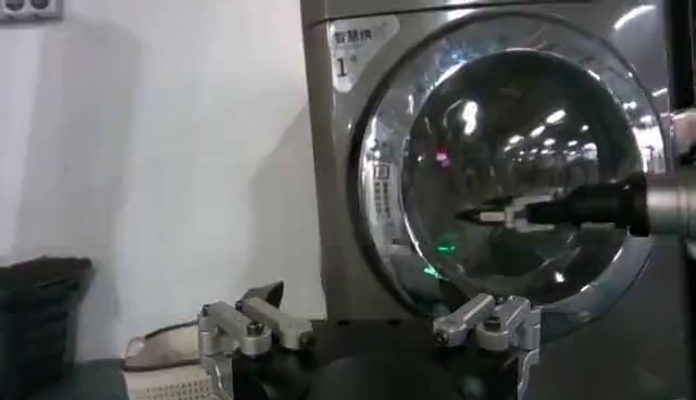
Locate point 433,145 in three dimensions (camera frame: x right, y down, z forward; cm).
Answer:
(14.9, -10.5, 63.3)

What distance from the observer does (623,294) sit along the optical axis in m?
0.631

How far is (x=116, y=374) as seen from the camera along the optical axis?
1.273 meters

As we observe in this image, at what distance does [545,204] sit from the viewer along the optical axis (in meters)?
0.408

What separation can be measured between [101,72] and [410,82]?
129.7 cm

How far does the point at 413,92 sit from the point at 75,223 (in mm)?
1397

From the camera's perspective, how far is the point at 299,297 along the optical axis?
136.5 cm

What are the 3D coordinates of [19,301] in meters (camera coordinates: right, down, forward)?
(-1.014, 0.298, 1.098)

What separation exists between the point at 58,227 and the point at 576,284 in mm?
1676

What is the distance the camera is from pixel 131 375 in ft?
2.584

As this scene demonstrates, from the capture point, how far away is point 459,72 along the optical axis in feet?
1.998

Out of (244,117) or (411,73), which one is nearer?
(411,73)

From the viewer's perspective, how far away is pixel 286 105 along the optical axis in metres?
1.358

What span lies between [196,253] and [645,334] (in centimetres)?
133.7

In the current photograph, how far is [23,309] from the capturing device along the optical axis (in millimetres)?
1116

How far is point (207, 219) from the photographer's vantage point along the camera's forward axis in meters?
1.364

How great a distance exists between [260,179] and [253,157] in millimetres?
90

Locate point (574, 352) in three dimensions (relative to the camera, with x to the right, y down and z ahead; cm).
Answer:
(42.1, 27.6, 66.3)

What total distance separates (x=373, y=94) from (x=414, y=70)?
83 mm

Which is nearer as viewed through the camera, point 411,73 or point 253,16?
point 411,73

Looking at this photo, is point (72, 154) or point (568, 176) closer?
point (568, 176)
